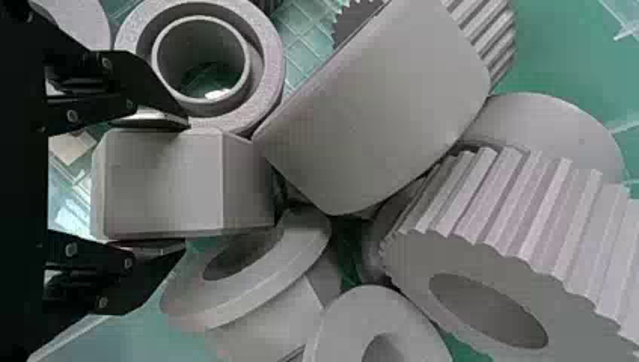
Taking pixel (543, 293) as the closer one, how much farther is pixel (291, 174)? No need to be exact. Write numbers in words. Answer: four centimetres
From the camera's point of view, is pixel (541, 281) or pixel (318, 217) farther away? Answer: pixel (318, 217)
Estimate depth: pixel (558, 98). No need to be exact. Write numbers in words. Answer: twenty centimetres
